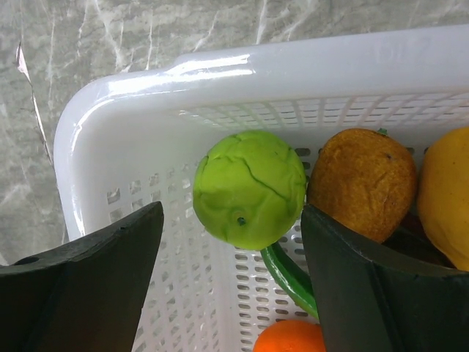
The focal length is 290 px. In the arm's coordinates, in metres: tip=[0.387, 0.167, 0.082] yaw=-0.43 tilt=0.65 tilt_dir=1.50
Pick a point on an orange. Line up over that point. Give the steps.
Orange: at (289, 335)
Going straight down, the gripper lands at: (229, 210)
Error right in the picture ≈ 0.032 m
Error up in the picture ≈ -0.108 m
Picture right, in the arm's axes = (cos(yaw), sin(yaw)) = (cos(-0.43), sin(-0.43)) = (0.909, -0.417)
Picture up, in the arm's axes = (-sin(yaw), cos(yaw)) = (0.417, 0.909)
Move = error right × picture right + error up × picture up = 0.032 × (0.909, -0.417) + (-0.108) × (0.417, 0.909) = (-0.016, -0.112) m
Goal = tip + move = (0.387, 0.167) + (-0.016, -0.112) = (0.371, 0.055) m
Distance to move = √((-0.016)² + (-0.112)²) = 0.113 m
Lined up already (within 0.02 m)? 0.113 ≥ 0.02, so no
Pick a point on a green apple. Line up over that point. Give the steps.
Green apple: at (250, 182)
Going straight down, the gripper lands at: (229, 210)
Error right in the picture ≈ 0.011 m
Error up in the picture ≈ 0.016 m
Picture right, in the arm's axes = (cos(yaw), sin(yaw)) = (cos(-0.43), sin(-0.43)) = (0.909, -0.417)
Picture up, in the arm's axes = (-sin(yaw), cos(yaw)) = (0.417, 0.909)
Move = error right × picture right + error up × picture up = 0.011 × (0.909, -0.417) + 0.016 × (0.417, 0.909) = (0.017, 0.010) m
Goal = tip + move = (0.387, 0.167) + (0.017, 0.010) = (0.404, 0.177) m
Distance to move = √(0.017² + 0.010²) = 0.01972 m
Lined up already (within 0.02 m)? 0.01972 < 0.02, so yes
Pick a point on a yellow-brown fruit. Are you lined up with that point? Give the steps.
Yellow-brown fruit: at (363, 176)
Going straight down, the gripper lands at: (229, 210)
Error right in the picture ≈ 0.066 m
Error up in the picture ≈ 0.017 m
Picture right, in the arm's axes = (cos(yaw), sin(yaw)) = (cos(-0.43), sin(-0.43)) = (0.909, -0.417)
Picture up, in the arm's axes = (-sin(yaw), cos(yaw)) = (0.417, 0.909)
Move = error right × picture right + error up × picture up = 0.066 × (0.909, -0.417) + 0.017 × (0.417, 0.909) = (0.067, -0.012) m
Goal = tip + move = (0.387, 0.167) + (0.067, -0.012) = (0.454, 0.155) m
Distance to move = √(0.067² + (-0.012)²) = 0.068 m
Lined up (within 0.02 m)? 0.068 ≥ 0.02, so no
